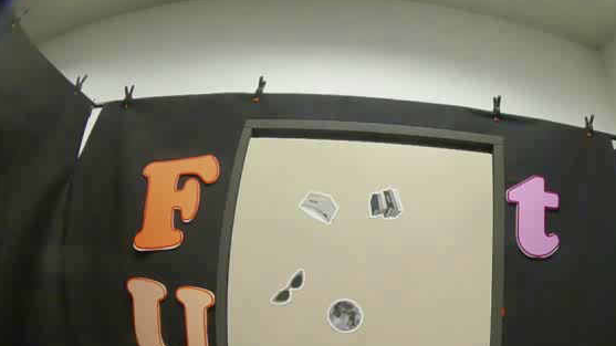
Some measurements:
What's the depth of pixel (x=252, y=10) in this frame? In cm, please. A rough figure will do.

214

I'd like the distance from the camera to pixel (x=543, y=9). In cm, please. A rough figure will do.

182

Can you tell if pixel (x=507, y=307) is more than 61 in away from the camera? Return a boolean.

False

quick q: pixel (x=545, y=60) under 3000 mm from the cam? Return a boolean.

True

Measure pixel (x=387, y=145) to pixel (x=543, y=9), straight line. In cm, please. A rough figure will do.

229

